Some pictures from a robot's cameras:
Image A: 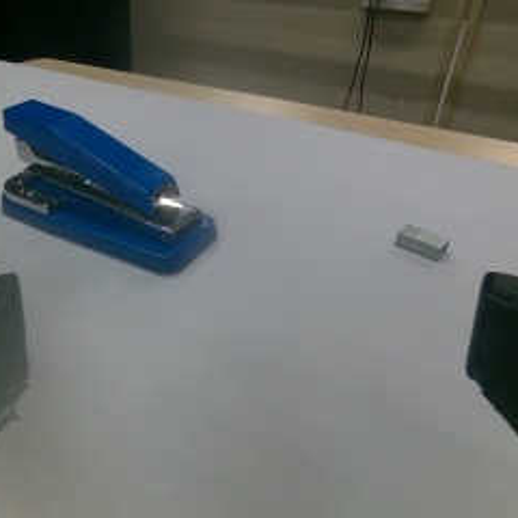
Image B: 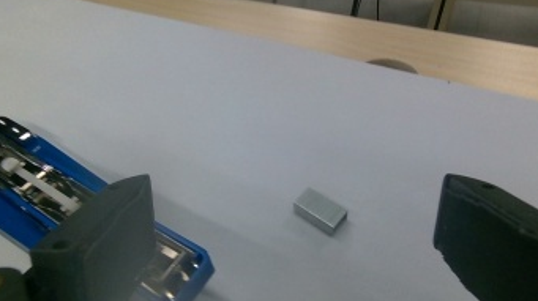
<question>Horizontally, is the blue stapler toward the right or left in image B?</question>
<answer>left</answer>
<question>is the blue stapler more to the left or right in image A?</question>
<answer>left</answer>
